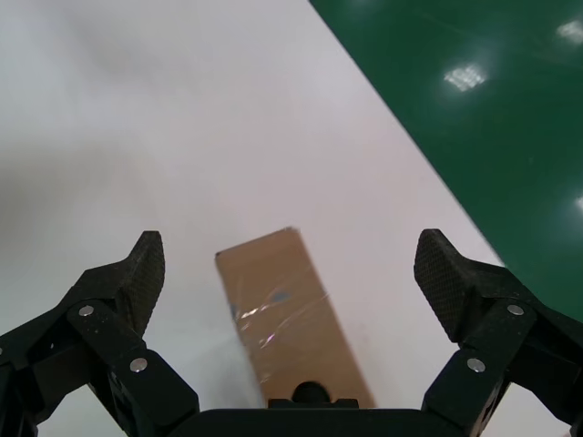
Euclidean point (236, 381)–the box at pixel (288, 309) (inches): 10.2
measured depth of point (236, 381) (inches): 16.8
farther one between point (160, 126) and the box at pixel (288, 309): point (160, 126)
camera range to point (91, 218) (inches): 19.5
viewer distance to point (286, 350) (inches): 7.9
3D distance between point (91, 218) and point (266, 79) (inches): 12.8
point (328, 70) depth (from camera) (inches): 24.6
